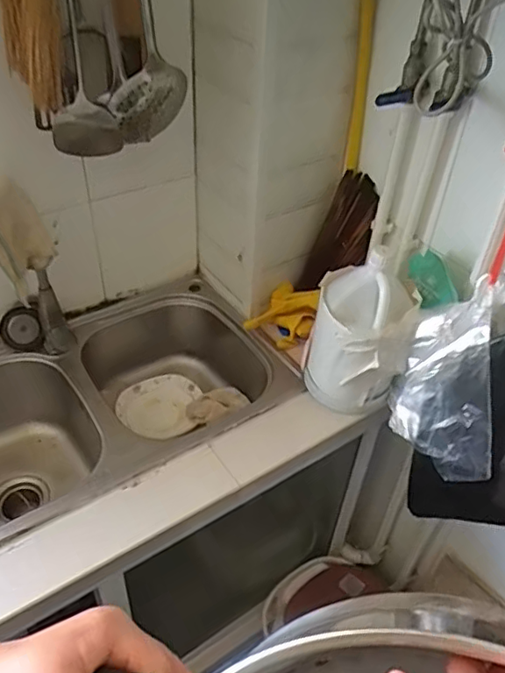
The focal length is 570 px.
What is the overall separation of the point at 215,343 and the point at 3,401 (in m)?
0.468

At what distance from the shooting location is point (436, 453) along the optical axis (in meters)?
0.887

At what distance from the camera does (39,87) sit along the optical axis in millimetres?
801

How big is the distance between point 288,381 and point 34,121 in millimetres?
593

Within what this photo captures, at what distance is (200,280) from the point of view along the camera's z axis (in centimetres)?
133.8

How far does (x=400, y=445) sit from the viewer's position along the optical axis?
3.930 ft

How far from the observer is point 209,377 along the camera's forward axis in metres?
1.370

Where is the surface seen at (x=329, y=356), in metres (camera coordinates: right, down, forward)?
(0.126, 0.033, 0.943)

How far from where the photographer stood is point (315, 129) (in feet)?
3.434

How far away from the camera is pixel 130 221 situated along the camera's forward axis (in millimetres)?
1259

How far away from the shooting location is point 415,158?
94.4 centimetres

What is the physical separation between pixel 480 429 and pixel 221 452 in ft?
1.308

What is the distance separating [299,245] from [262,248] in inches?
3.59

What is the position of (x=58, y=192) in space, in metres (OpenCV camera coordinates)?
(-0.347, -0.257, 1.033)

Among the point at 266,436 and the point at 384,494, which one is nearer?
the point at 266,436

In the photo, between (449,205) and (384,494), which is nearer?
(449,205)

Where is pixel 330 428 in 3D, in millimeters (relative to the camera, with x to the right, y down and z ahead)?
(131, 156, 965)

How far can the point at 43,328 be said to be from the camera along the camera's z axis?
42.37 inches

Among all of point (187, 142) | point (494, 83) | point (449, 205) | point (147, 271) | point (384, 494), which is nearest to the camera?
point (494, 83)

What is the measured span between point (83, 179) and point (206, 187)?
260 millimetres

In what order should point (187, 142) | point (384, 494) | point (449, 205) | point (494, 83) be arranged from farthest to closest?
1. point (384, 494)
2. point (187, 142)
3. point (449, 205)
4. point (494, 83)

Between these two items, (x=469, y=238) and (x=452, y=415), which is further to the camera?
(x=469, y=238)

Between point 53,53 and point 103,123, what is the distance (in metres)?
0.126
